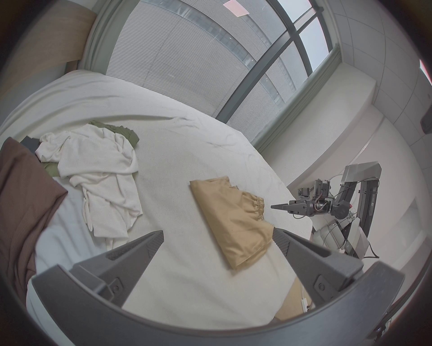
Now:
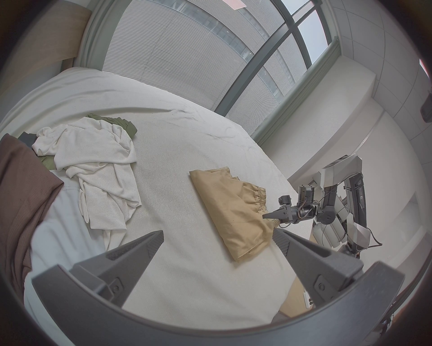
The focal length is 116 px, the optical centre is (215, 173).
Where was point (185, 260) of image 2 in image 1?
[183, 267]
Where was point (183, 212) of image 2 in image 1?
[182, 221]
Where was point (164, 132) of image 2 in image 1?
[165, 141]
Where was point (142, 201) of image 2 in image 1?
[143, 210]
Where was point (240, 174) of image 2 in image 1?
[239, 183]
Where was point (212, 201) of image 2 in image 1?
[210, 211]
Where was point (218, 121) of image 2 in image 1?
[219, 129]
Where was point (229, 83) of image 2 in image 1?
[231, 90]
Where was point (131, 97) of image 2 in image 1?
[134, 104]
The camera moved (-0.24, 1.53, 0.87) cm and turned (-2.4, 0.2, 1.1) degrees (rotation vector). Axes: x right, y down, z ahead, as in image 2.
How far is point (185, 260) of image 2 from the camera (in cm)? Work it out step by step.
Match in image 1: (183, 267)
Lens distortion: too large to triangulate
Depth by eye ~ 18.0 cm
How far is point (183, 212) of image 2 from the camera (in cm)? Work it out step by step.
Match in image 1: (182, 221)
Lens distortion: small
Without the rotation = (182, 221) rotated by (2.4, -0.2, -1.1) degrees = (183, 216)
Disparity in y = 216 - 212 = 4 px, too small to triangulate
Depth by eye ~ 24.9 cm
